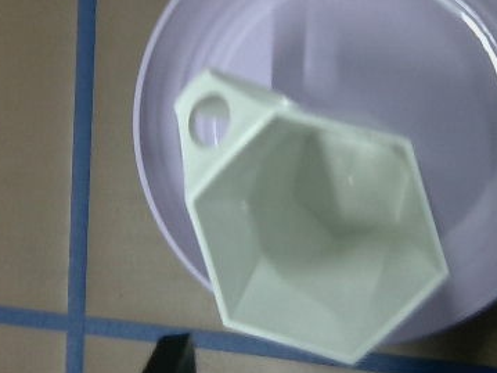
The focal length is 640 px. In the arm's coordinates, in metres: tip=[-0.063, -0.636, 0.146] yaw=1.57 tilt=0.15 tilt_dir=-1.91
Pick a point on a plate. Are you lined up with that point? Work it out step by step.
Plate: at (375, 13)
Where the gripper would land: (405, 220)
Gap right in the picture ≈ -0.013 m
Gap up in the picture ≈ 0.096 m
Picture right, in the arm's axes = (cos(yaw), sin(yaw)) = (cos(1.57), sin(1.57)) = (0.001, 1.000)
Picture up, in the arm's axes = (-sin(yaw), cos(yaw)) = (-1.000, 0.001)
Move = gap right × picture right + gap up × picture up = -0.013 × (0.001, 1.000) + 0.096 × (-1.000, 0.001) = (-0.096, -0.013) m
New position = tip + move = (-0.063, -0.636) + (-0.096, -0.013) = (-0.159, -0.649) m
Length of the move = √((-0.096)² + (-0.013)²) = 0.097 m
Lined up (within 0.02 m)? 0.097 ≥ 0.02, so no
